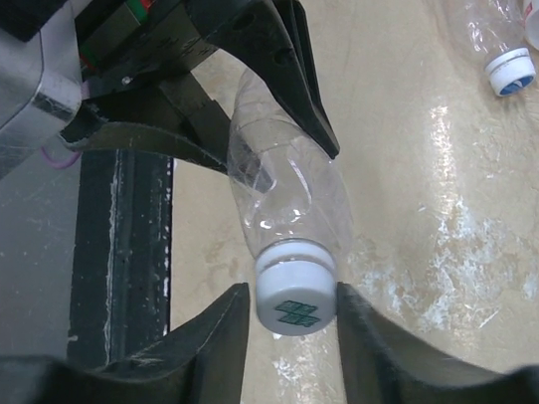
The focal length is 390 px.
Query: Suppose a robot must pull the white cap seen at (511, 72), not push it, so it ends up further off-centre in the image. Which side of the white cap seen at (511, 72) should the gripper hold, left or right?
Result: Right
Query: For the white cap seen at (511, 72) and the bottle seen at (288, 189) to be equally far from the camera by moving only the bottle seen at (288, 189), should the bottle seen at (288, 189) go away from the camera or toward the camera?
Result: Away from the camera
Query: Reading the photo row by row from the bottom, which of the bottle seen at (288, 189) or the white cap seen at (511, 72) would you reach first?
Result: The bottle
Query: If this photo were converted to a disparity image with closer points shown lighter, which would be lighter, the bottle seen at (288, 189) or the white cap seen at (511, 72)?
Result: The bottle
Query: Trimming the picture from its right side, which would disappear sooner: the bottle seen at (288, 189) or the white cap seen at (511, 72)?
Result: The white cap
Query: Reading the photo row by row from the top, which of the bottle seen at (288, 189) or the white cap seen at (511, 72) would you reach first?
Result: The white cap
